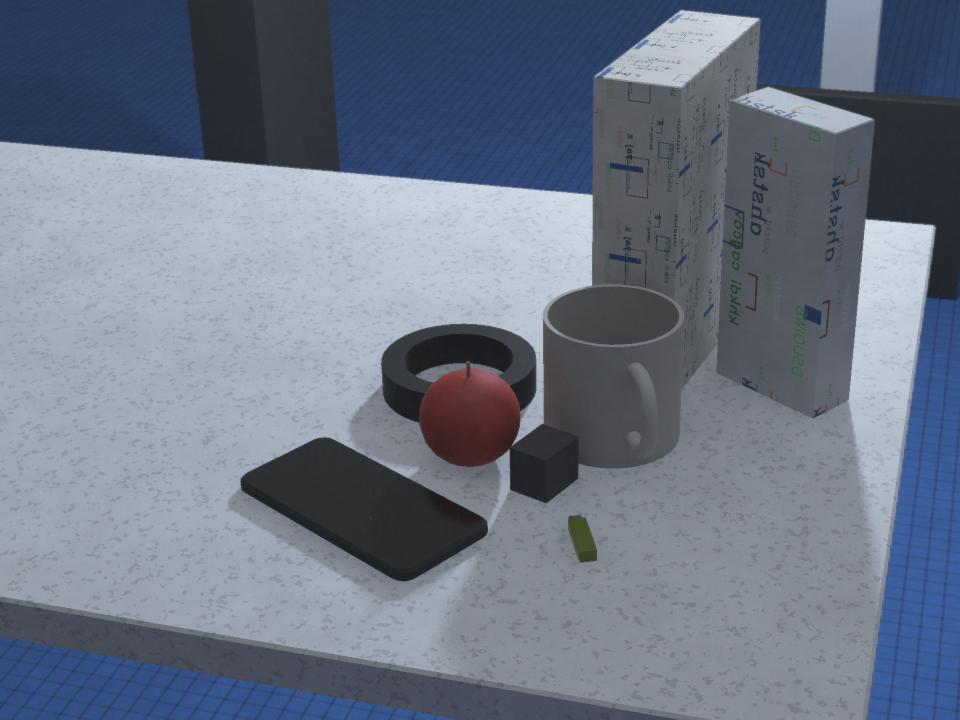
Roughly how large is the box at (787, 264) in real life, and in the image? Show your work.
Physical size ≈ 20.7 cm
Edges: (775, 400), (803, 98)
Apparent size = √((803 - 775)² + (400 - 98)²) = 303 px
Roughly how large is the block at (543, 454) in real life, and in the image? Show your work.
Physical size ≈ 5.1 cm
Edges: (542, 501), (544, 424)
Apparent size = √((544 - 542)² + (501 - 424)²) = 77 px
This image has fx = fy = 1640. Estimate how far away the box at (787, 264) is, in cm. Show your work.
Distance from the camera = focal length × physical size / apparent size = 1640 × 20.7 / 303 = 112.0 cm
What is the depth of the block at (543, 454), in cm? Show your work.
Distance from the camera = focal length × physical size / apparent size = 1640 × 5.1 / 77 = 108.6 cm
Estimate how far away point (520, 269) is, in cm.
132.8
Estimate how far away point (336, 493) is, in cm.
102.2
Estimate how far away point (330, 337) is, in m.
1.23
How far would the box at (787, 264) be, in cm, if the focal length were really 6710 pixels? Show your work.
Distance from the camera = focal length × physical size / apparent size = 6710 × 20.7 / 303 = 458.4 cm
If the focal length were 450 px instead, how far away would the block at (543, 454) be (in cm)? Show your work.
Distance from the camera = focal length × physical size / apparent size = 450 × 5.1 / 77 = 29.8 cm
